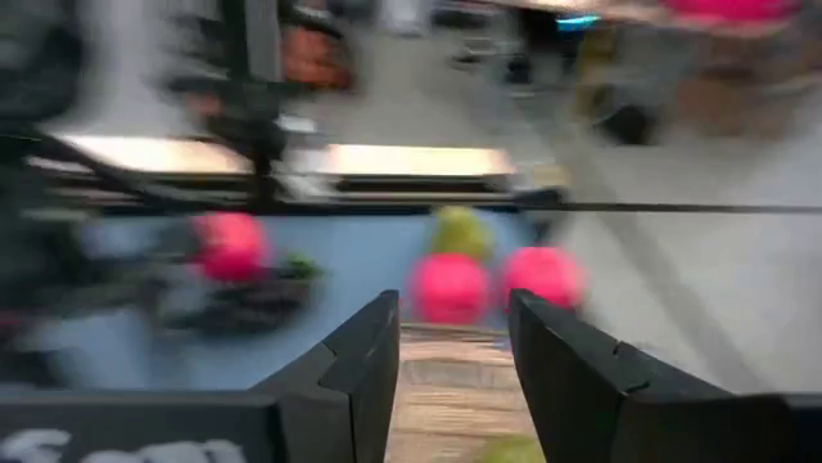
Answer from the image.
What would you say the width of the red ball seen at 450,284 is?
about 7.7 centimetres

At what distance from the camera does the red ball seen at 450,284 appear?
about 40.6 centimetres

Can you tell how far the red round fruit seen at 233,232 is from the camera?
about 42.4 centimetres

